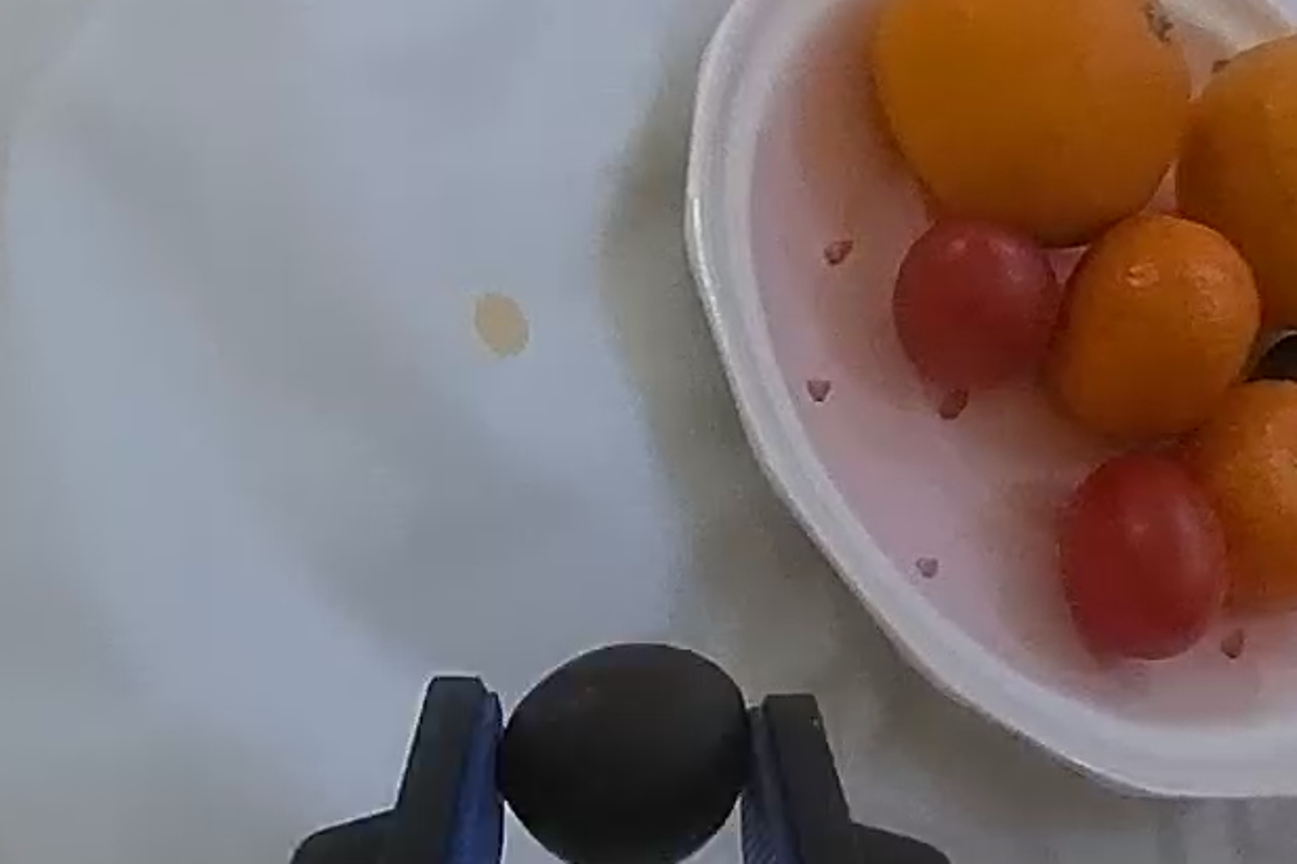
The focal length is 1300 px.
i wonder if the small dark round fruit is wider than 1 cm
Yes or no?
=> yes
